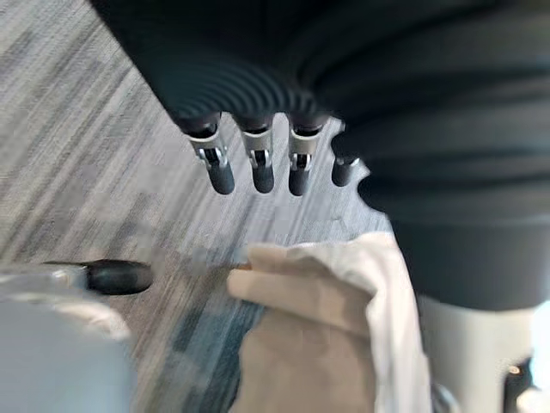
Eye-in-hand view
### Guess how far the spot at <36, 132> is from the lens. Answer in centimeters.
It's roughly 47.3 cm from the lens.

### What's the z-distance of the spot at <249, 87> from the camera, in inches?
Roughly 3.0 in.

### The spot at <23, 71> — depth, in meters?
About 0.471 m from the camera.

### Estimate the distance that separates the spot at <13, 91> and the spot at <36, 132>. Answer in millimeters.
Somewhere around 83 mm.

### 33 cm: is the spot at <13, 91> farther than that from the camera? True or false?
True.

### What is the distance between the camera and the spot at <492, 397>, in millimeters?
Approximately 80 mm.

